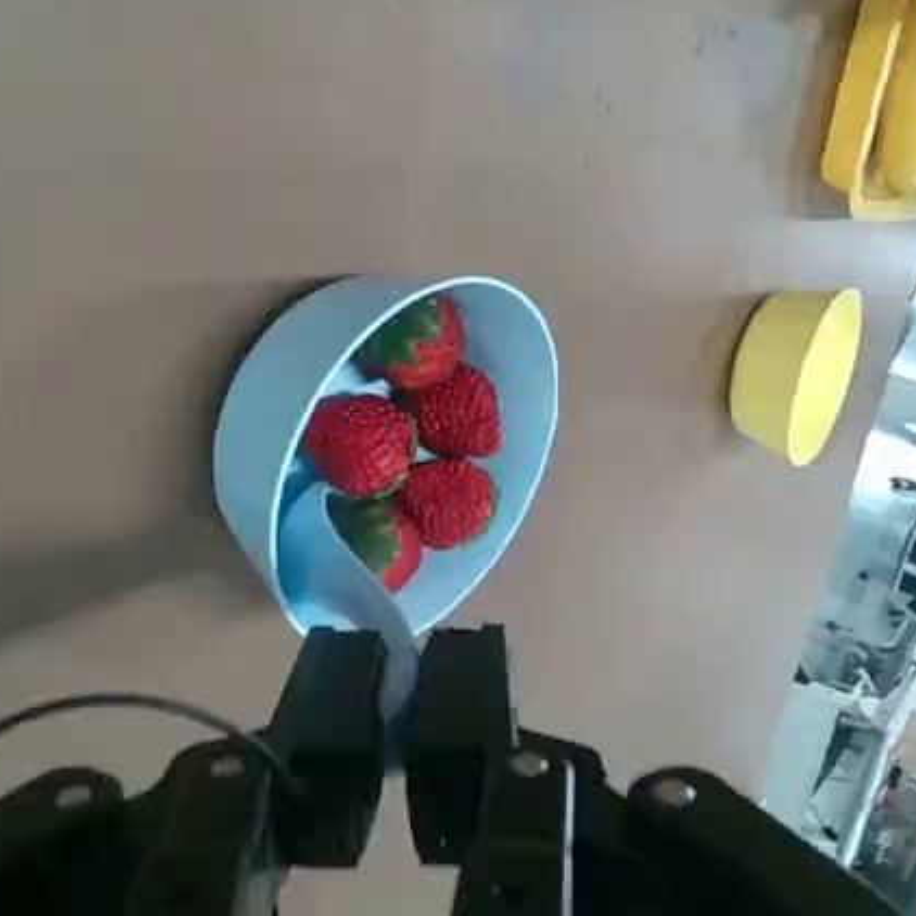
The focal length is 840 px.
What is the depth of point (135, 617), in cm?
24.2
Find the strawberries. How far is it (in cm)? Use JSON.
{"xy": [361, 446], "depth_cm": 24.8}
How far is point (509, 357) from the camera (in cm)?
28.6
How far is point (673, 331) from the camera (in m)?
0.458
